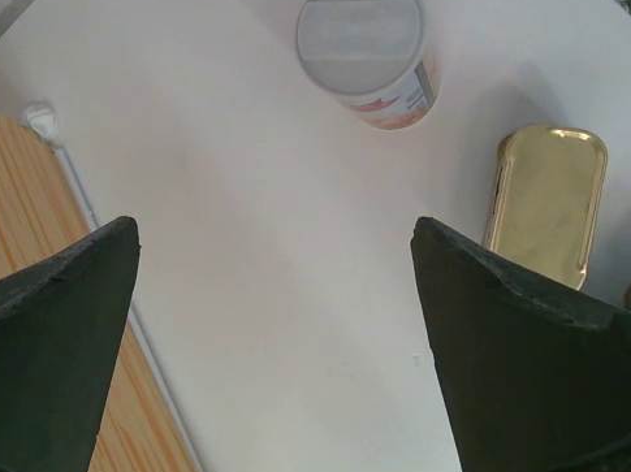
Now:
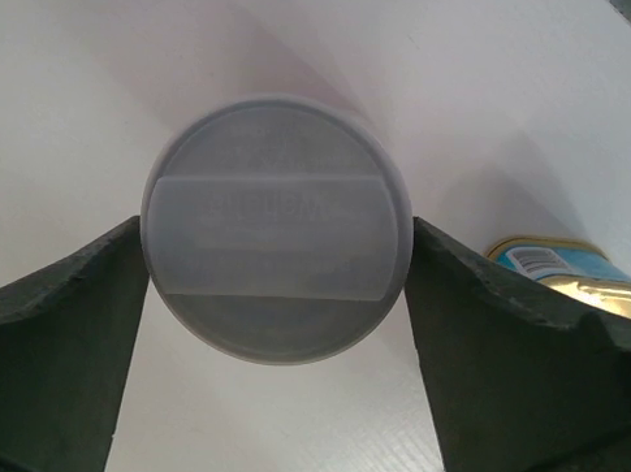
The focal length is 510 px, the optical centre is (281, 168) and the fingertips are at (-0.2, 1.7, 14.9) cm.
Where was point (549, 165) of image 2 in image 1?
[549, 83]
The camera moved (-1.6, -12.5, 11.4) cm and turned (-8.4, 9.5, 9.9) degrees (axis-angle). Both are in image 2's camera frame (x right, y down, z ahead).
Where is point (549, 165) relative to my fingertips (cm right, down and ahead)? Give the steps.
Match in image 1: (549, 83)
Lens distortion: small
With the camera's turn undone = (549, 83) rotated by (8.4, -9.5, -9.9) degrees = (434, -25)
Shift in y = -25 - 165 = -190 px
Pixels from centre = -25 - 168 = -193 px
Depth = (focal length * move down - pixels from centre * move ahead) / shift = (510 * (-12.5) - (-193) * 11.4) / (-190) = (-6375 - (-2200.2)) / (-190) = -4174.8 / (-190) = 22.0 cm
Right of the camera = (x - centre x) * depth / focal length = (549 - 281) * 22.0 / 510 = 11.6 cm
Down from the camera = (y - centre y) * depth / focal length = (165 - 168) * 22.0 / 510 = -0.1 cm
From the fingertips = (right, down, depth) - fingertips = (11.6, -0.1, 22.0) - (-0.2, 1.7, 14.9) = (11.8, -1.8, 7.1) cm
Between the fingers? no
